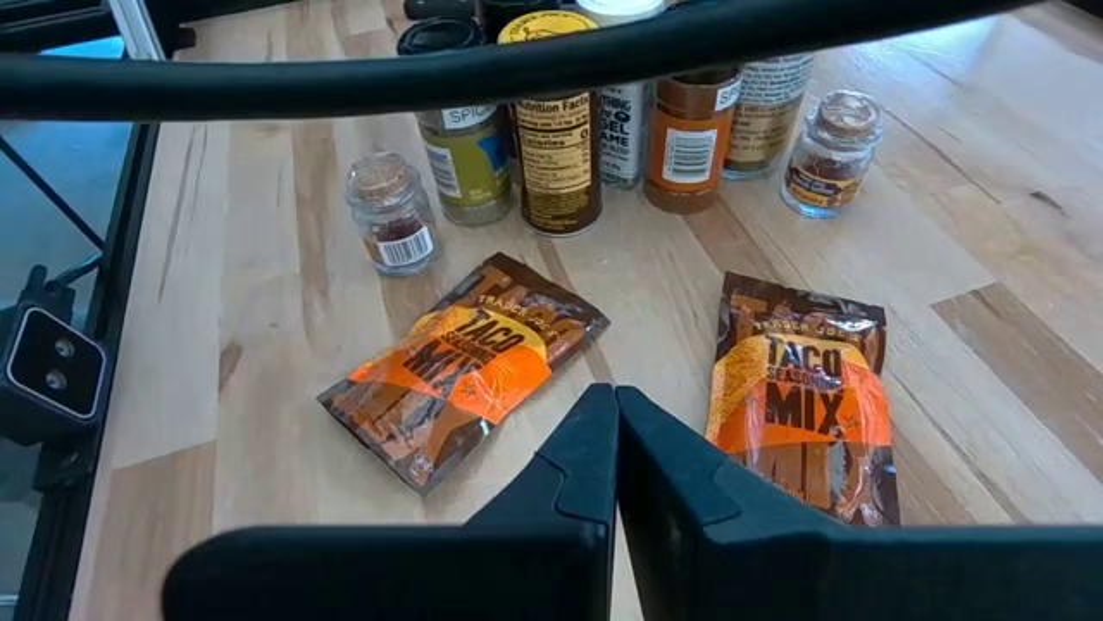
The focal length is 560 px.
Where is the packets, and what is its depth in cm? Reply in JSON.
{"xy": [461, 373], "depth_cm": 25.3}
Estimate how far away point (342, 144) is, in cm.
39.3
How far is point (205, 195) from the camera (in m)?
0.367
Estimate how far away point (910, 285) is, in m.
0.290
